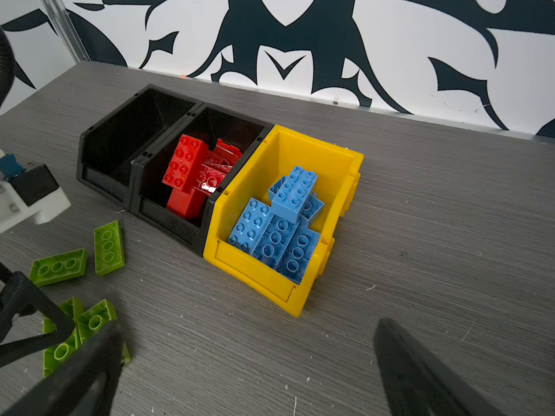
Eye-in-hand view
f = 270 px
| forward gap from the fingertips along the gripper's pointing direction to the yellow container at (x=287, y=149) | 28.3 cm |
| fingertips → the green brick at (x=107, y=243) | 31.7 cm |
| the yellow container offset from gripper (L/R) | Right by 5.3 cm |
